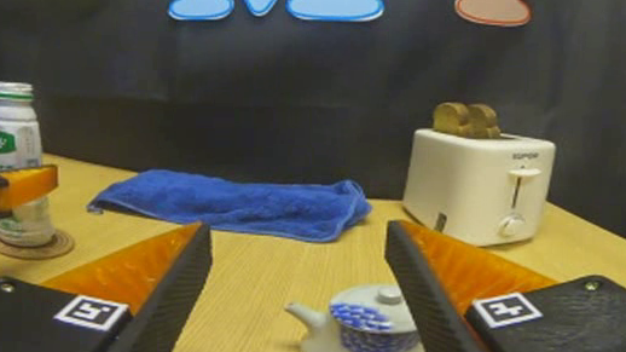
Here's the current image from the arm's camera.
Prompt: Tell me the distance between the camera and the point at (x=44, y=87).
Response: roughly 650 mm

Prompt: How far does the camera sit from the point at (x=550, y=90)?
Response: roughly 566 mm

Prompt: What's the depth to the point at (x=140, y=113)?
Response: roughly 637 mm

Prompt: What's the distance to the point at (x=144, y=45) from the camera position?
Response: roughly 602 mm

